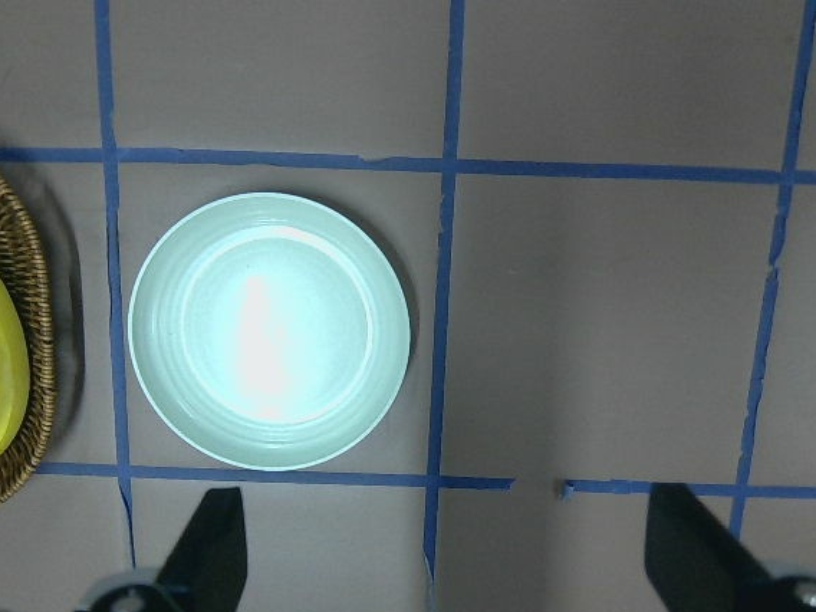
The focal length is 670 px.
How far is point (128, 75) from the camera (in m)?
0.459
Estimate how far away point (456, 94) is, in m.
0.461
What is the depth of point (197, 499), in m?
0.523
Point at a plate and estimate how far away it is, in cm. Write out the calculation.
Pixel: (267, 326)
Edge pixels: (128, 331), (408, 331)
Size in pixels = 408 - 128 = 280 px
True size ≈ 19.7 cm
Depth = focal length × true size / size in pixels = 670 × 19.7 / 280 = 47.1 cm
